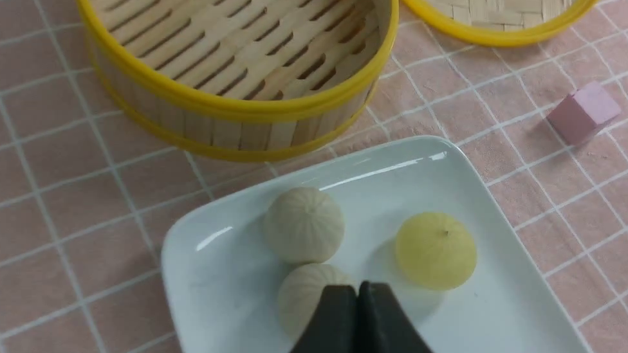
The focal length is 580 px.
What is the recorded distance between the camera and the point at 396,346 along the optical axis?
0.09m

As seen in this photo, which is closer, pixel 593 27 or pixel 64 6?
pixel 64 6

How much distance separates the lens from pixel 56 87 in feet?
1.34

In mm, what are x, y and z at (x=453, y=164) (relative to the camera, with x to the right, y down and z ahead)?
(102, -8, 422)

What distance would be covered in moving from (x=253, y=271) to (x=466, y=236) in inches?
5.47

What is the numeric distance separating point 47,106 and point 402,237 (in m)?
0.25

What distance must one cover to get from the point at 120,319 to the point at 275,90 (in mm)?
181

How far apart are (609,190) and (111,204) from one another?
1.247 feet

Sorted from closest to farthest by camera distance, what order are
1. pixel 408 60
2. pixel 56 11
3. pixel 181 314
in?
1. pixel 181 314
2. pixel 56 11
3. pixel 408 60

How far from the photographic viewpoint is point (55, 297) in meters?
0.35

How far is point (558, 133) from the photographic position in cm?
48.3

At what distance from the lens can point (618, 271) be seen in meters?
0.43

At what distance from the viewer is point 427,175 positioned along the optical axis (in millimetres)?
425

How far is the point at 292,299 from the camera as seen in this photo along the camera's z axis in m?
0.34

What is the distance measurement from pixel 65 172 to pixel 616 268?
1.307 ft

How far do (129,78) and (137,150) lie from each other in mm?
56

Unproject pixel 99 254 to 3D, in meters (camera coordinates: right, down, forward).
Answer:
(-0.132, 0.049, 0.365)

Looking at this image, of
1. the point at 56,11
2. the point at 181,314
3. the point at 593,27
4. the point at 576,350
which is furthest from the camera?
the point at 593,27

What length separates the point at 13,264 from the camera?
1.160 ft

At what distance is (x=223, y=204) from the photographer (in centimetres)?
37.3

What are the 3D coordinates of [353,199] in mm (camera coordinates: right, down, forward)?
(28, 16, 408)

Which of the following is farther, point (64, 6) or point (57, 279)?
point (64, 6)

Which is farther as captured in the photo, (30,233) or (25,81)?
(25,81)
